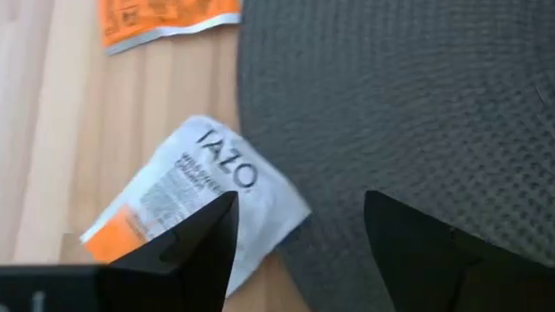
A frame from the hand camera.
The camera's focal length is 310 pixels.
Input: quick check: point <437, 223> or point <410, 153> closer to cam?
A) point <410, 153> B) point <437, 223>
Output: B
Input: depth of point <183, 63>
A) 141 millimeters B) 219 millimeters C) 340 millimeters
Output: A
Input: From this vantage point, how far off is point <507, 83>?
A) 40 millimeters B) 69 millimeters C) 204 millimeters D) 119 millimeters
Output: D
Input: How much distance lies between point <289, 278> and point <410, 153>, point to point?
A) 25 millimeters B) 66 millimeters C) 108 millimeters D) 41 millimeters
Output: B
